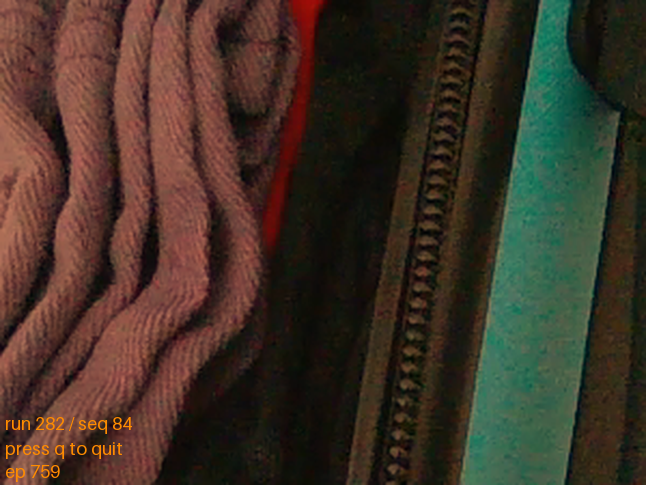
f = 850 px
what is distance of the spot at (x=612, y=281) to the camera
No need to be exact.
Looks like 10 cm.
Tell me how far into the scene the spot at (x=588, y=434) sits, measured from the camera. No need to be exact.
I'd estimate 10 cm.
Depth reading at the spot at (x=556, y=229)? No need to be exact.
It's 10 cm away.
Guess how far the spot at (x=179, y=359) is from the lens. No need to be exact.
Around 12 cm.
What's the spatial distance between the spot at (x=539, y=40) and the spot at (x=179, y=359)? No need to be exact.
7 cm
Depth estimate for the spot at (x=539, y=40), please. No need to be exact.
10 cm, roughly.
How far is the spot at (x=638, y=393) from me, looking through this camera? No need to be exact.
The camera is 10 cm from the spot at (x=638, y=393).
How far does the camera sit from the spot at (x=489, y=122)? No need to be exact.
Close to 9 cm.
